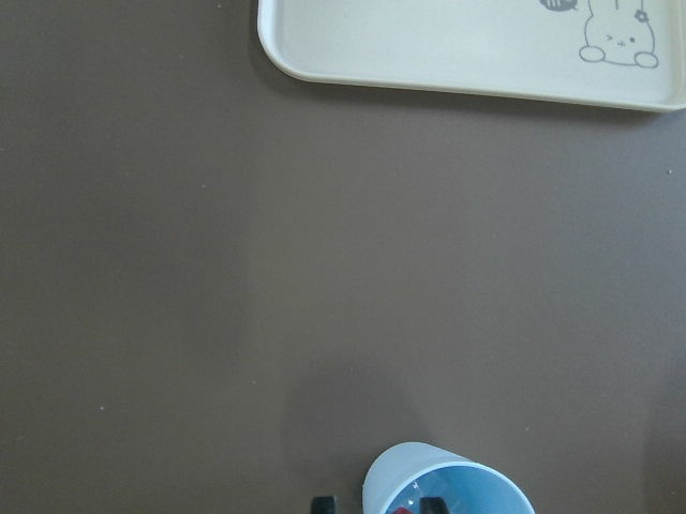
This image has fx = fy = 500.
the depth at the point at (288, 160)? Answer: 30.6cm.
please estimate depth for the point at (538, 460) Answer: 30.2cm.
Report the depth value at the point at (367, 41). Answer: 32.1cm.
Camera-to-point at (441, 240) range? Answer: 31.2cm.
